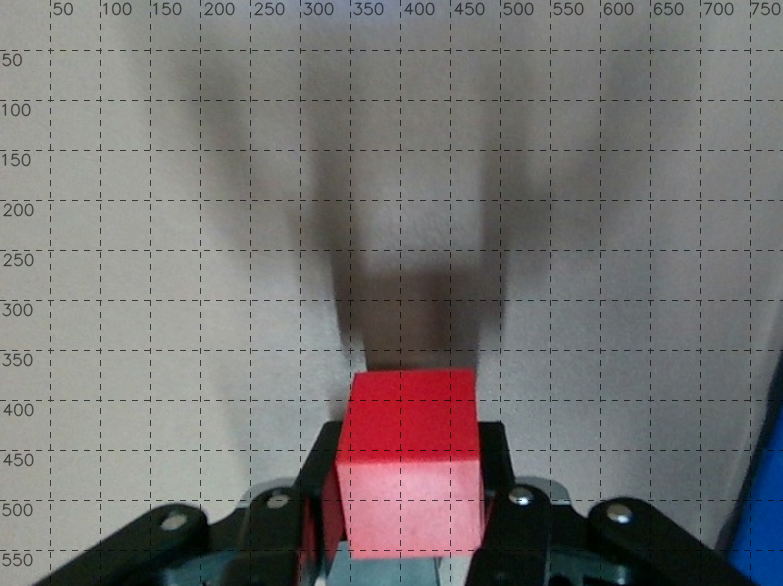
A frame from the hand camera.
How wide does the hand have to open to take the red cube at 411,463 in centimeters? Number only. 3.4
